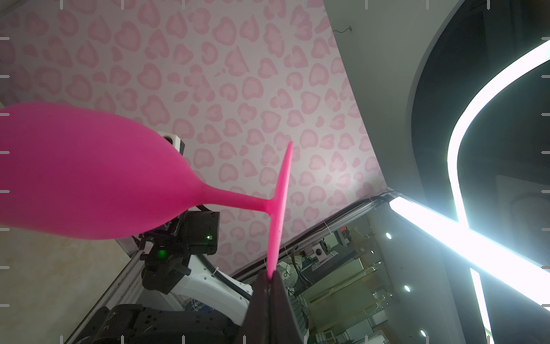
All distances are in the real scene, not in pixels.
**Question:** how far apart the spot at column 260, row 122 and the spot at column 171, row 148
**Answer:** That's roughly 56 cm.

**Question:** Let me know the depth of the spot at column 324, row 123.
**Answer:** Looks like 70 cm.

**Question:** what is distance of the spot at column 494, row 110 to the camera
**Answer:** The spot at column 494, row 110 sits about 140 cm away.

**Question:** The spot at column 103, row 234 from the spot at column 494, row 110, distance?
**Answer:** Somewhere around 222 cm.

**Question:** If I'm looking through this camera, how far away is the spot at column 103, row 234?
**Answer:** Somewhere near 11 cm.

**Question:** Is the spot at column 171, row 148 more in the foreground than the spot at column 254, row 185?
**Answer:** yes

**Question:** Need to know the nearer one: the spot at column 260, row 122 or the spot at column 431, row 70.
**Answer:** That would be the spot at column 260, row 122.

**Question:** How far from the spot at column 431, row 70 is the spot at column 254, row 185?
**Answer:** About 198 cm, straight-line.

